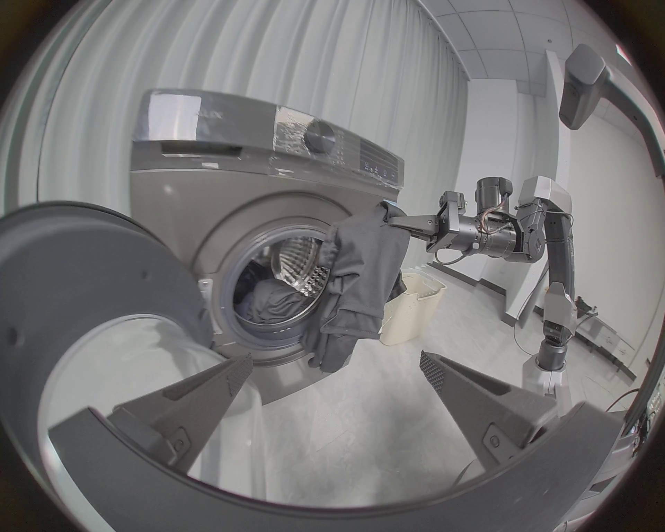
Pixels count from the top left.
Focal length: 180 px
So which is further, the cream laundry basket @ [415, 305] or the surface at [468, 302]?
the surface at [468, 302]

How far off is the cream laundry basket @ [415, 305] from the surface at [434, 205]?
about 149 centimetres

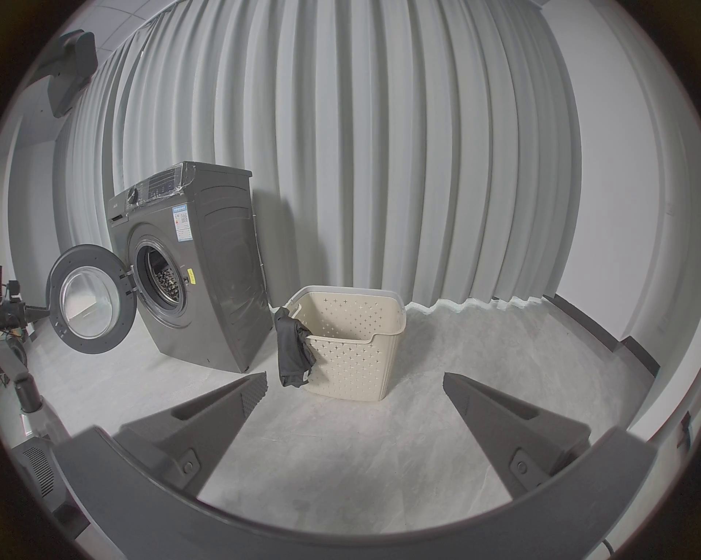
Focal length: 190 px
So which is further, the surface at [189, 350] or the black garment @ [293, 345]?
the surface at [189, 350]

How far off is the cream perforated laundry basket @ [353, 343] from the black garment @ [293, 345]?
about 17 centimetres

